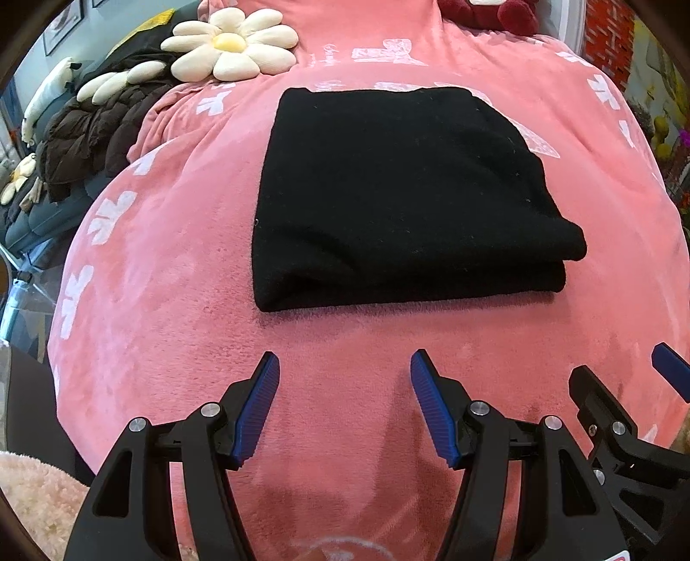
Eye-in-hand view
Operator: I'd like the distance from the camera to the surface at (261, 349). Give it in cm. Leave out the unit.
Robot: 14.5
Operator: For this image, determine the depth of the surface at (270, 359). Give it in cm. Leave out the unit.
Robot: 10.9
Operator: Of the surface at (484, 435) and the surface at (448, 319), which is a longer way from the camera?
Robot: surface at (448, 319)
